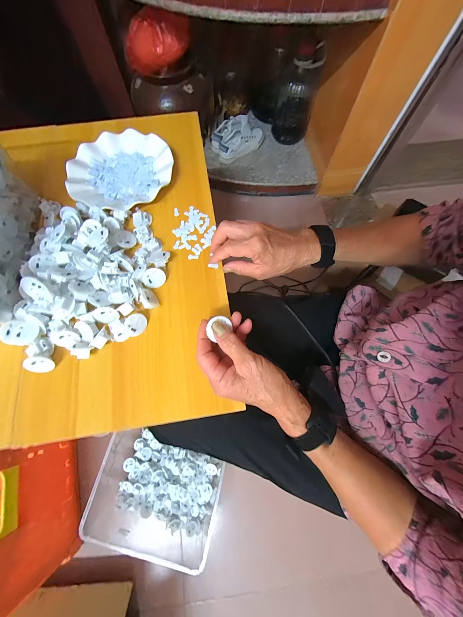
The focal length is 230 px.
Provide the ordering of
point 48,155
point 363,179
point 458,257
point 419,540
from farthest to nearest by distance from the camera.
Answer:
point 363,179 > point 48,155 > point 458,257 > point 419,540

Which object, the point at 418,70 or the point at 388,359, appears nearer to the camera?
the point at 388,359

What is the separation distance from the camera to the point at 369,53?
2.238ft

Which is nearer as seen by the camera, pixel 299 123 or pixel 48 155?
pixel 48 155

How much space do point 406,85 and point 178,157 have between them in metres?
0.81

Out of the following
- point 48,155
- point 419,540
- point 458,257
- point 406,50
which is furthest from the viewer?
point 406,50

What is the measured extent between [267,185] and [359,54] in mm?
462

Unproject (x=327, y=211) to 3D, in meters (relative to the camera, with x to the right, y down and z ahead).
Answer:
(0.440, -0.448, 1.061)

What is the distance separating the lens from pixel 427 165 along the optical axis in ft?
3.43

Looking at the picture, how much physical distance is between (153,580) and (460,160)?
6.394ft

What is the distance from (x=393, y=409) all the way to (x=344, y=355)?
8.5 centimetres

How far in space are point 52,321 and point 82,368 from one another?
0.260ft

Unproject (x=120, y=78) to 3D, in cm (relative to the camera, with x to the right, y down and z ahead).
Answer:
(-45.5, -94.1, 94.3)

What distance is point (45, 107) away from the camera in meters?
1.03

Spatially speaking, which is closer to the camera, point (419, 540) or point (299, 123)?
point (419, 540)

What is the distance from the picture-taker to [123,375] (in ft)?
1.02

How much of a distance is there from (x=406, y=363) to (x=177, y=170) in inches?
18.81

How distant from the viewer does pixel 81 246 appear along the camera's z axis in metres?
0.34

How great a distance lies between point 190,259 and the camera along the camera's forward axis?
0.38 metres

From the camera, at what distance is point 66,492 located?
658mm

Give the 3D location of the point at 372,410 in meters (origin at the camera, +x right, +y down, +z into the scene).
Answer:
(0.173, 0.126, 0.284)

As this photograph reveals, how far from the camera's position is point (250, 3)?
555 millimetres

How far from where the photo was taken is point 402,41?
1.993 ft
